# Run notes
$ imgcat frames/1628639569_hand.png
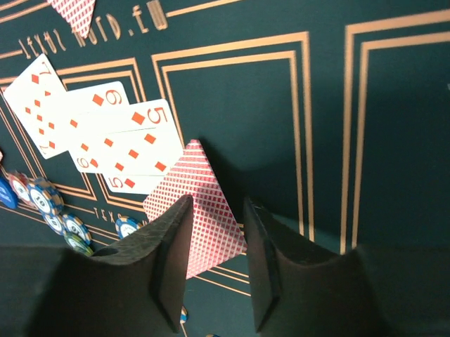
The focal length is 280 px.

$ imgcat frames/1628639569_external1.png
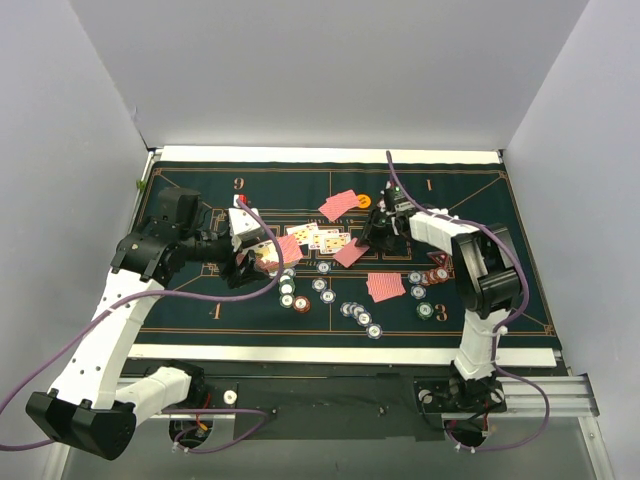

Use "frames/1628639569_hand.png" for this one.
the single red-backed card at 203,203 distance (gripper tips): 1.2 centimetres
